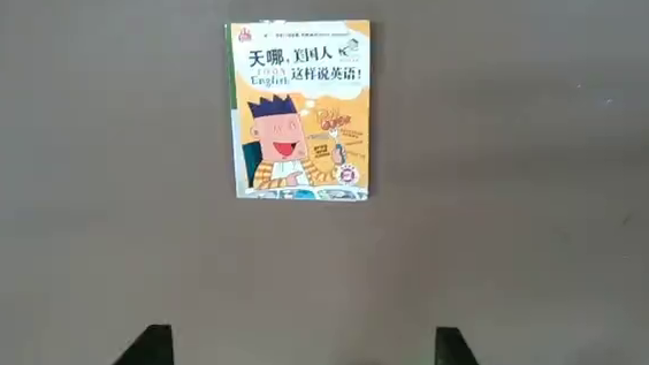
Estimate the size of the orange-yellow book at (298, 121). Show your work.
Actual size ≈ 23.1 cm
Endpoints: (298, 22), (298, 197)
Size in the image = 197 - 22 = 175 px
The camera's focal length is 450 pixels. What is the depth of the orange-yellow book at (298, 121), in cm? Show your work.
Depth = focal length · actual size / size in the image = 450 · 23.1 / 175 = 59.4 cm
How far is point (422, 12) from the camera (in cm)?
56.4
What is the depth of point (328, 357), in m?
0.74
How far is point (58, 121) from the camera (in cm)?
64.7
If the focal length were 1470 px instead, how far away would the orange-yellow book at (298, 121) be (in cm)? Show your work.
Depth = focal length · actual size / size in the image = 1470 · 23.1 / 175 = 194.0 cm
